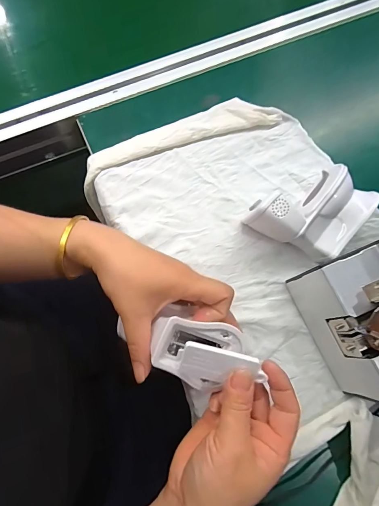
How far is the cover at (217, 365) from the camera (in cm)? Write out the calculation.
Endpoints: (179, 356), (265, 378)
Physical span ~ 7.3 cm
Span in the image = sqrt((265 - 179)**2 + (378 - 356)**2) = 89 px
Focal length ~ 310 px
Depth = focal length * physical span / span in the image = 310 * 7.3 / 89 = 25.4 cm
